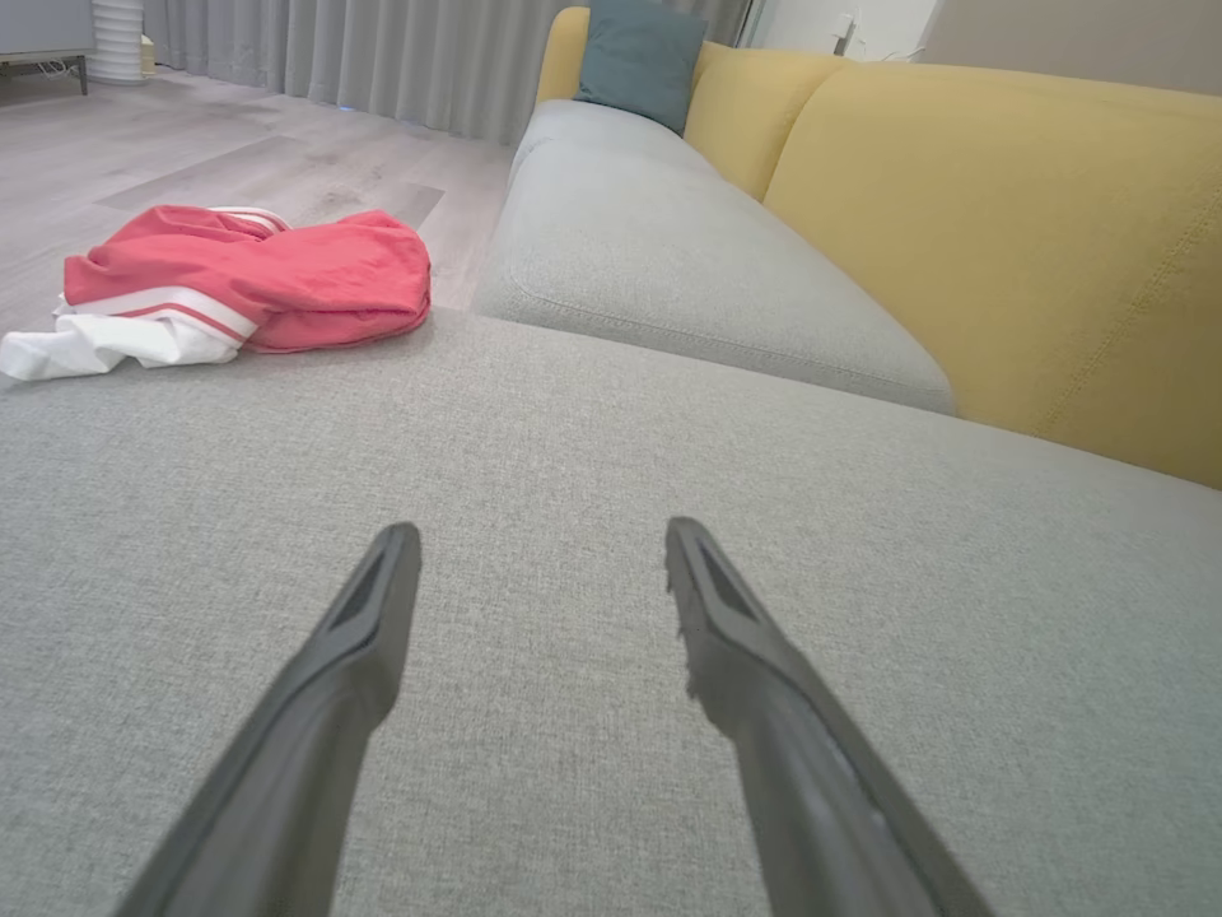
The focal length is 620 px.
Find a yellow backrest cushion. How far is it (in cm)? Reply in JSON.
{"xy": [1091, 227], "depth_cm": 62.1}
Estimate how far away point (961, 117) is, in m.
0.860
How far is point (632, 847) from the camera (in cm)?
18.1
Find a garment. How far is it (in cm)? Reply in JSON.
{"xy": [214, 282], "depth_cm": 31.8}
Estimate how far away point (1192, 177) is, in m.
0.540
